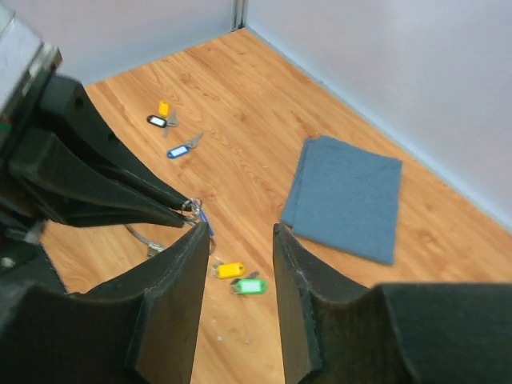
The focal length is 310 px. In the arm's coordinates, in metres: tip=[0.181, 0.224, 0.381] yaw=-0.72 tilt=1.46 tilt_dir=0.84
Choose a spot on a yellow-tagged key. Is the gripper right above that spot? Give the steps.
Yellow-tagged key: pixel (230, 270)
Where the gripper would land: (222, 342)
Gap right in the image ≈ 0.008 m
Gap up in the image ≈ 0.109 m
Image right, in the arm's axes = (cos(yaw), sin(yaw)) = (cos(-0.72), sin(-0.72)) = (0.752, -0.659)
Image up, in the arm's axes = (-sin(yaw), cos(yaw)) = (0.659, 0.752)
Move = gap right × image right + gap up × image up = 0.008 × (0.752, -0.659) + 0.109 × (0.659, 0.752) = (0.078, 0.077) m
New position = tip + move = (0.181, 0.224) + (0.078, 0.077) = (0.259, 0.301) m
Length of the move = √(0.078² + 0.077²) = 0.110 m
Lined up (within 0.02 m)? 0.110 ≥ 0.02, so no
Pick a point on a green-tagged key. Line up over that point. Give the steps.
Green-tagged key: pixel (250, 286)
Where the gripper would land: (222, 342)
Gap right in the image ≈ 0.041 m
Gap up in the image ≈ 0.084 m
Image right, in the arm's axes = (cos(yaw), sin(yaw)) = (cos(-0.72), sin(-0.72)) = (0.752, -0.659)
Image up, in the arm's axes = (-sin(yaw), cos(yaw)) = (0.659, 0.752)
Move = gap right × image right + gap up × image up = 0.041 × (0.752, -0.659) + 0.084 × (0.659, 0.752) = (0.086, 0.036) m
New position = tip + move = (0.181, 0.224) + (0.086, 0.036) = (0.267, 0.260) m
Length of the move = √(0.086² + 0.036²) = 0.093 m
Lined up to begin with (within 0.02 m)? 0.093 ≥ 0.02, so no
